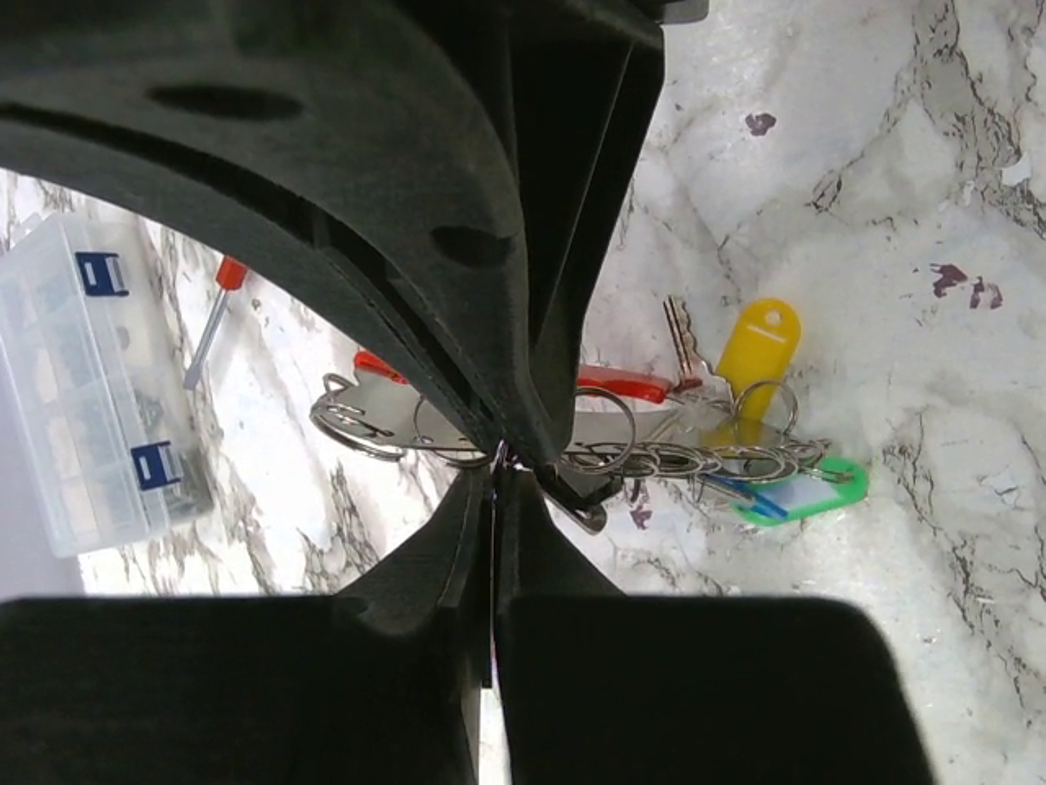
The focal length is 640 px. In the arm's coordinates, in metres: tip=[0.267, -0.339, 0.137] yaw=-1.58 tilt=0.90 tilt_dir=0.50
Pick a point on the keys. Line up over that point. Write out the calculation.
Keys: pixel (760, 345)
Spot straight below the gripper: (560, 458)
Gap right in the image ≈ 0.034 m
Gap up in the image ≈ 0.028 m
Image right, in the arm's axes = (cos(yaw), sin(yaw)) = (cos(-1.58), sin(-1.58)) = (-0.009, -1.000)
Image up, in the arm's axes = (-sin(yaw), cos(yaw)) = (1.000, -0.009)
Move = gap right · image right + gap up · image up = 0.034 · (-0.009, -1.000) + 0.028 · (1.000, -0.009) = (0.028, -0.034) m
New position = tip + move = (0.267, -0.339) + (0.028, -0.034) = (0.295, -0.373) m
Length of the move = √(0.028² + (-0.034)²) = 0.044 m
Lined up to begin with (within 0.02 m)? 0.044 ≥ 0.02, so no
